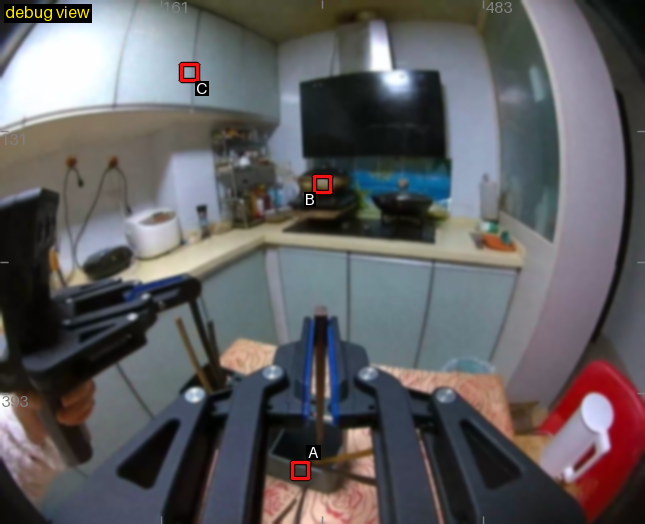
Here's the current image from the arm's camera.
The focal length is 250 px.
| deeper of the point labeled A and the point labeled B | The point labeled B. |
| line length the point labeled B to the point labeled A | 116.8 centimeters. |
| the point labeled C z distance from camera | 78.6 centimeters. |
